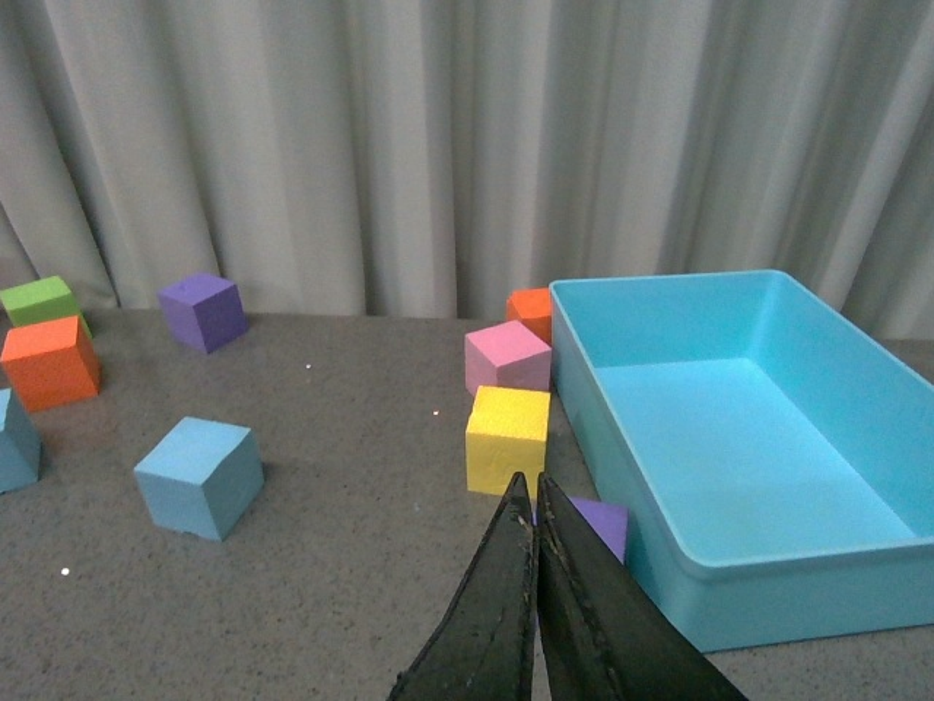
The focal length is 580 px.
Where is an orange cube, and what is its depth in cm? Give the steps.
Position in the image: (50, 364)
Opposite edges: (39, 323), (59, 404)
Span in pixels = sqrt((59 - 39)**2 + (404 - 323)**2) = 83 px
Real span ~ 8.2 cm
Distance from the camera = focal length * real span / span in pixels = 580 * 8.2 / 83 = 57.3 cm
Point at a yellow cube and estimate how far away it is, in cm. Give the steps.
Position in the image: (507, 427)
Opposite edges: (500, 494), (511, 388)
Span in pixels = sqrt((511 - 500)**2 + (494 - 388)**2) = 107 px
Real span ~ 8.2 cm
Distance from the camera = focal length * real span / span in pixels = 580 * 8.2 / 107 = 44.4 cm
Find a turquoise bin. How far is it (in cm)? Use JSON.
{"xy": [761, 437], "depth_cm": 51.1}
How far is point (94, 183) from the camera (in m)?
0.640
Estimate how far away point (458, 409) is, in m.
0.549
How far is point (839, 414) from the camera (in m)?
0.491
